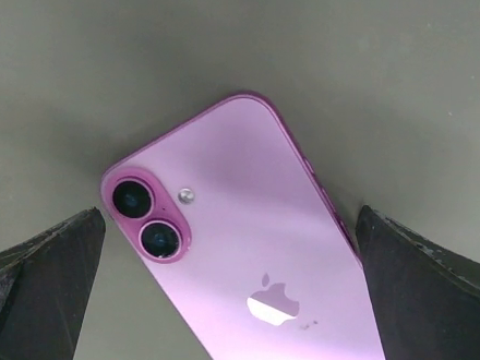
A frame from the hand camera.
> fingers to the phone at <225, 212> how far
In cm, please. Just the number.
0.5
